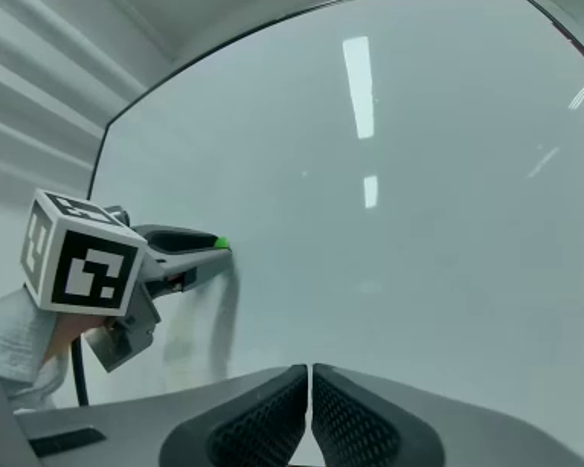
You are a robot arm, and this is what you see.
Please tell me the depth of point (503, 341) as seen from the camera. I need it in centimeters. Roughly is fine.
16

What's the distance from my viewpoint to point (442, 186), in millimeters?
225

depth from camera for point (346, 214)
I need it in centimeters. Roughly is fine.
26

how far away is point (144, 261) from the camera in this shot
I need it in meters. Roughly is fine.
0.18

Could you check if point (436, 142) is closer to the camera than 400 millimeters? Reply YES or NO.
YES.

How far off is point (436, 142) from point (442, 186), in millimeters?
61

